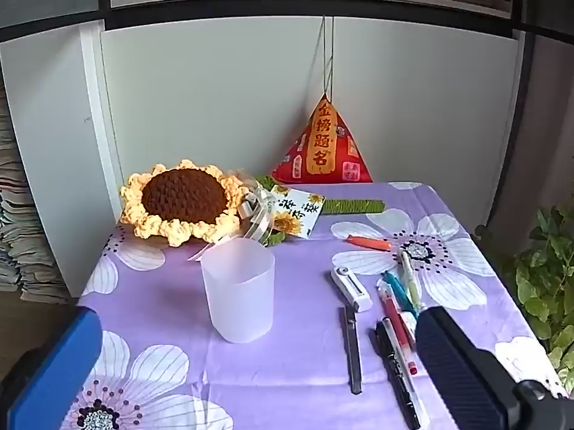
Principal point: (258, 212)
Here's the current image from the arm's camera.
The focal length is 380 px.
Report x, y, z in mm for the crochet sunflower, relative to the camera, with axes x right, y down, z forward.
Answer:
(-114, -1, 537)
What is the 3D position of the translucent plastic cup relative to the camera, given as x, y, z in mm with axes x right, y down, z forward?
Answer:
(-27, 71, 402)
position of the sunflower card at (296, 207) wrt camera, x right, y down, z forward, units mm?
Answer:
(52, 8, 588)
